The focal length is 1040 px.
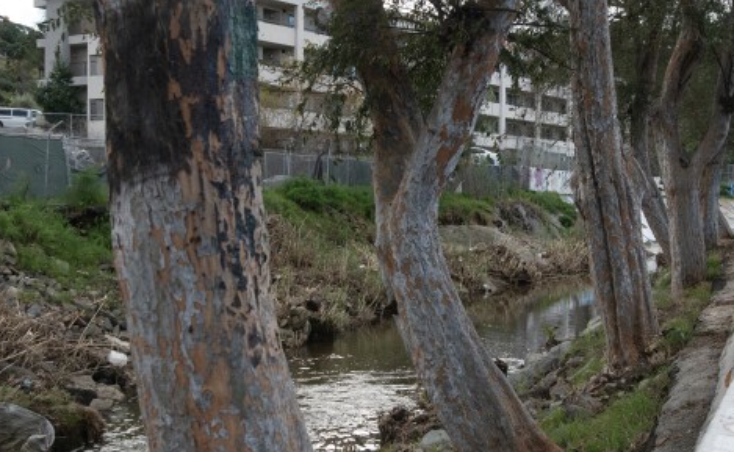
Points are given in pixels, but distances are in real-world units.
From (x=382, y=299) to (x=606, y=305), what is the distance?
49.4 ft

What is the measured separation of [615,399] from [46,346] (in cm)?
993

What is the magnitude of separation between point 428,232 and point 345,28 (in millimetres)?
1733

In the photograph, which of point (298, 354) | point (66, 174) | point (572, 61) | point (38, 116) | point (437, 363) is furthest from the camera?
point (38, 116)

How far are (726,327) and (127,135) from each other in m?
8.80

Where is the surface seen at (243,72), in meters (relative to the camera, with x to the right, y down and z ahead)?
(-0.41, -0.51, 3.50)

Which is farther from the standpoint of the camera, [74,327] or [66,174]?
[66,174]

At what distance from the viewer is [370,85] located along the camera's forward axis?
775cm

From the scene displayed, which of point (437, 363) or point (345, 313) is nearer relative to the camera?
point (437, 363)

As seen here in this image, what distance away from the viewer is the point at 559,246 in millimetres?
35481

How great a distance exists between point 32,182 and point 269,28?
2710cm

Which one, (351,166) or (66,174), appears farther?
(351,166)

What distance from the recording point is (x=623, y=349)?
994 cm

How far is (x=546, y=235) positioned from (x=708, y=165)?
2014cm

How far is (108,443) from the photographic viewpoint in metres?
12.9

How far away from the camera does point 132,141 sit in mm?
3379

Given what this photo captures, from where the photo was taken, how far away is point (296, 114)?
8.92 metres

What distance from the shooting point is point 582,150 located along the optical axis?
9622 millimetres

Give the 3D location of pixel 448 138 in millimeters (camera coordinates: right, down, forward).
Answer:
(557, -596, 7040)

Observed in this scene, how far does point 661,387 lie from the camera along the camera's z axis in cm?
859

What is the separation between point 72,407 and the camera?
13612 mm

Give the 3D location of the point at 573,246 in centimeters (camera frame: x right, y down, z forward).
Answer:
(722, 71, 3583)

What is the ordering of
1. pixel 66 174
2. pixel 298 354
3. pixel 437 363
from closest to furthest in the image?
pixel 437 363 → pixel 298 354 → pixel 66 174
